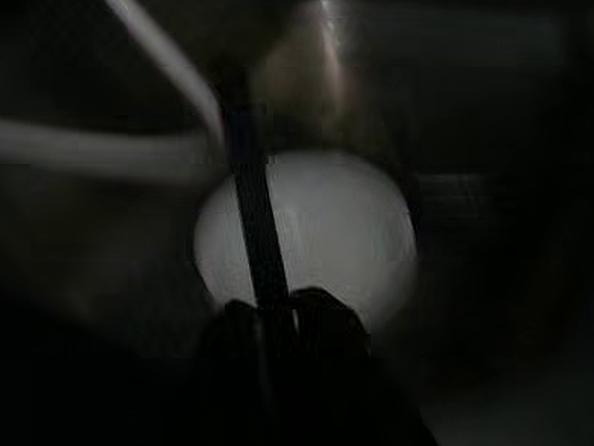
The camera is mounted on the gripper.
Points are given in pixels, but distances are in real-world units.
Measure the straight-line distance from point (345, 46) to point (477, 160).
15.3 centimeters
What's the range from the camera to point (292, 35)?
51.7 centimeters
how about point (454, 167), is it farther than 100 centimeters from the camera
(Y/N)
N
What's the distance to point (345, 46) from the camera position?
51.4 centimeters
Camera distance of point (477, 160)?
43.6 centimeters
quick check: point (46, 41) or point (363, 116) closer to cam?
point (46, 41)
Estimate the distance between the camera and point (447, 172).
43.4 centimeters
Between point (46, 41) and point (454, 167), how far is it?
27.7 centimeters
